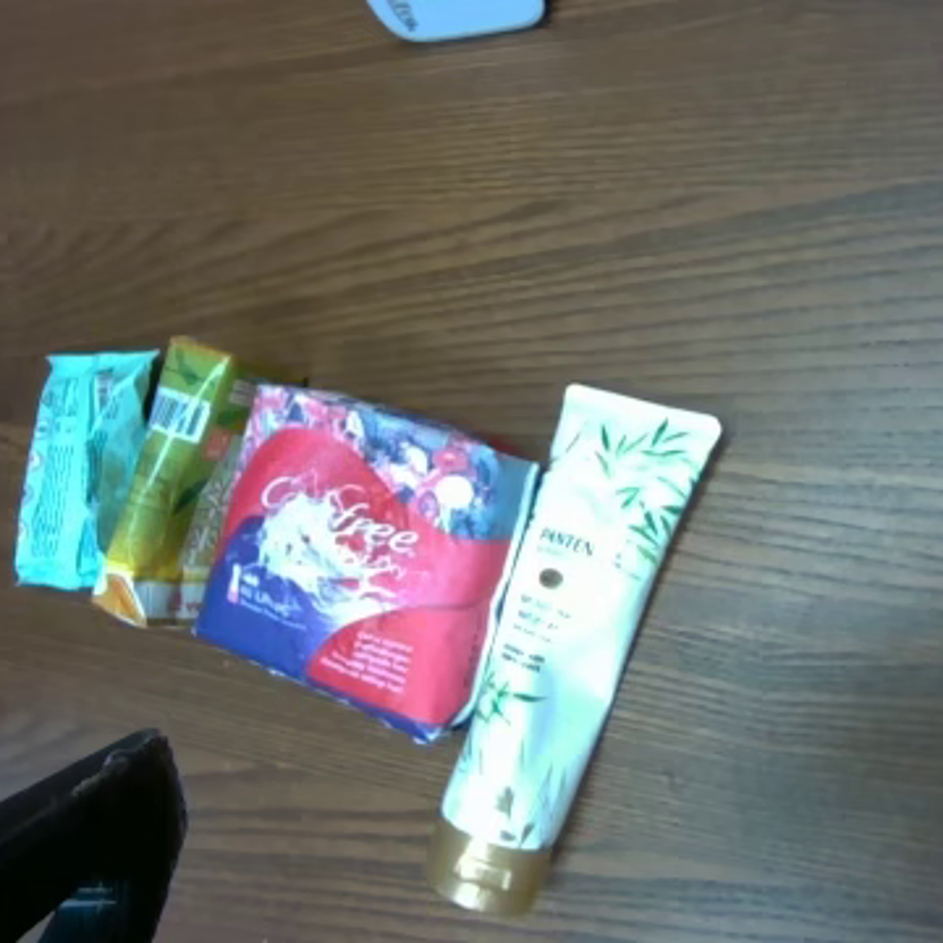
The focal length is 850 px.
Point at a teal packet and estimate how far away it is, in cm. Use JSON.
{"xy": [90, 415], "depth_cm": 45.2}
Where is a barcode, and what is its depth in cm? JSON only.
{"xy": [179, 409], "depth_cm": 38.3}
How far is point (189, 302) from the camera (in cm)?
47.3
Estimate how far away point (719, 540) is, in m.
0.36
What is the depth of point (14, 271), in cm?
52.3
